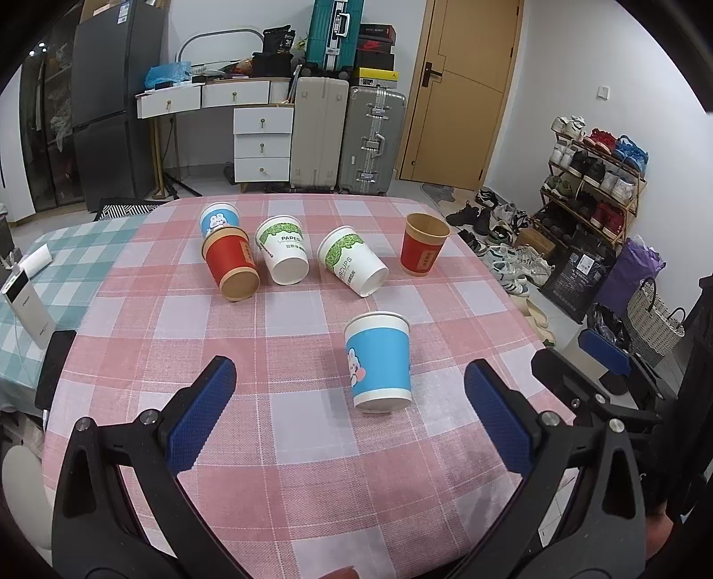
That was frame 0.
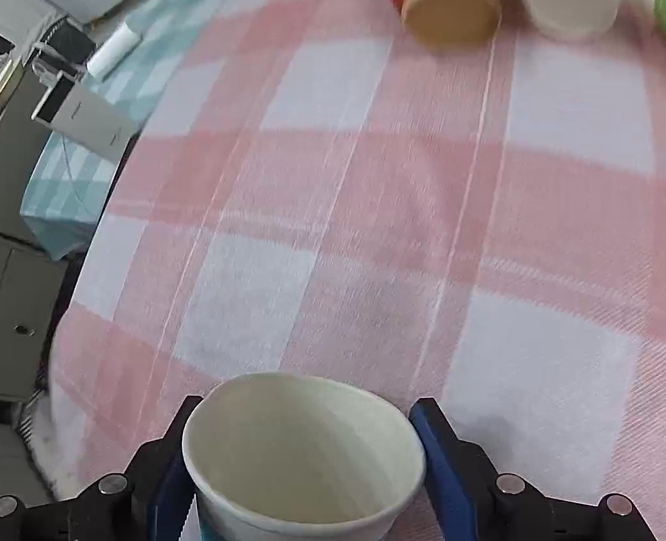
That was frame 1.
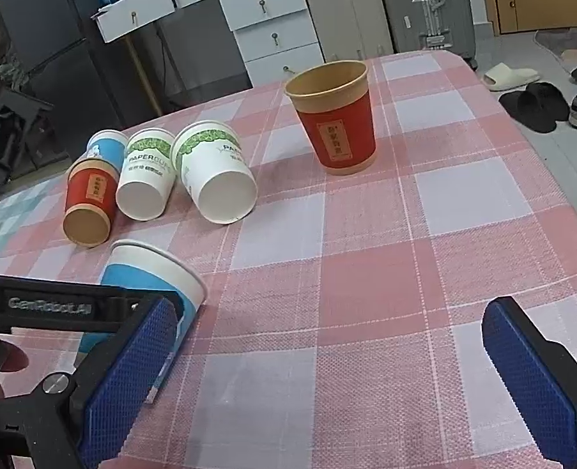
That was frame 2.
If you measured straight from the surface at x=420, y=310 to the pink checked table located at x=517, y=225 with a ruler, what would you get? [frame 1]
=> about 0.055 metres
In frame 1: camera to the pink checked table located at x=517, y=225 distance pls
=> about 0.151 metres
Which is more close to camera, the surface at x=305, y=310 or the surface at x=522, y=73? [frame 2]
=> the surface at x=305, y=310
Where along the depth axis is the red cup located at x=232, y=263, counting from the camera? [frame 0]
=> about 0.326 metres
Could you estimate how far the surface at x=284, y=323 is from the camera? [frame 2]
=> about 0.238 metres
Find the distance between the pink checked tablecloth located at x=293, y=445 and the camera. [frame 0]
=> about 0.219 metres
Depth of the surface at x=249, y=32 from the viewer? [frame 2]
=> about 1.598 metres
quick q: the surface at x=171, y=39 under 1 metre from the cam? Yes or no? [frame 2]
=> no
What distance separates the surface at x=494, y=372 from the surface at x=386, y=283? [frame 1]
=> about 0.058 metres
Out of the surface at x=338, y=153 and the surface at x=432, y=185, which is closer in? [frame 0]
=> the surface at x=338, y=153
